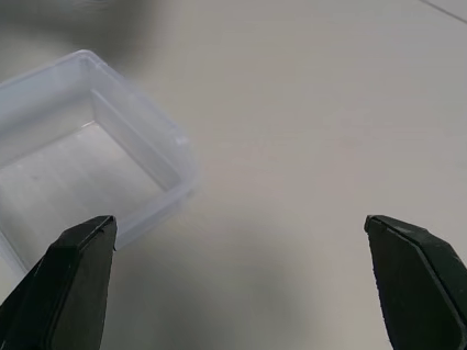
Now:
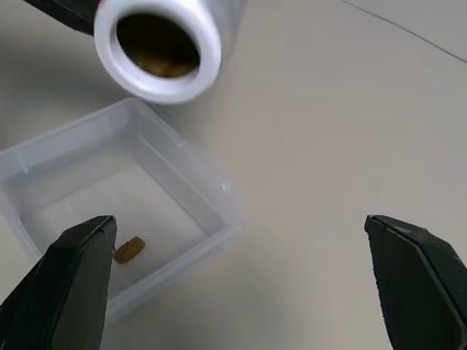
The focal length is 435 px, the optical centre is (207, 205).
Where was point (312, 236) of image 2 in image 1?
[272, 189]
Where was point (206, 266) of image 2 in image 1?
[162, 222]
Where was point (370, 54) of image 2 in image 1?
[338, 4]
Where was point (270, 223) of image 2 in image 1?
[230, 177]
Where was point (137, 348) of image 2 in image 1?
hidden
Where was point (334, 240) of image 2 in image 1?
[294, 193]
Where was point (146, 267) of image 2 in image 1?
hidden
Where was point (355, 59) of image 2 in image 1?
[322, 10]
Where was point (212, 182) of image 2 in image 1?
[170, 138]
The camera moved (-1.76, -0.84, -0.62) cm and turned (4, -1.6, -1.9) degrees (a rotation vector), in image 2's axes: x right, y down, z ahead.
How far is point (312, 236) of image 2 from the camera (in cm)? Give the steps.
In image 1: (272, 189)
Lens distortion: small
Corrected for the turn = (272, 189) rotated by (-4, 1.6, 1.9) degrees = (284, 222)
Shift in x = 284 - 312 = -28 px
Pixels from centre = 284 - 207 = 77 px
Depth = (focal length × move right - pixels from centre × move ahead) / shift = (435 × (-1.76) - 77 × (-0.62)) / (-28) = (-765.6 - (-47.74)) / (-28) = -717.86 / (-28) = 25.6 cm
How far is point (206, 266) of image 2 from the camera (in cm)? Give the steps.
In image 1: (162, 222)
Lens distortion: small
Corrected for the turn = (162, 222) rotated by (-4, 1.6, 1.9) degrees = (173, 251)
Shift in x = 173 - 206 = -33 px
Pixels from centre = 173 - 207 = -34 px
Depth = (focal length × move right - pixels from centre × move ahead) / shift = (435 × (-1.76) - (-34) × (-0.62)) / (-33) = (-765.6 - 21.08) / (-33) = -786.68 / (-33) = 23.8 cm
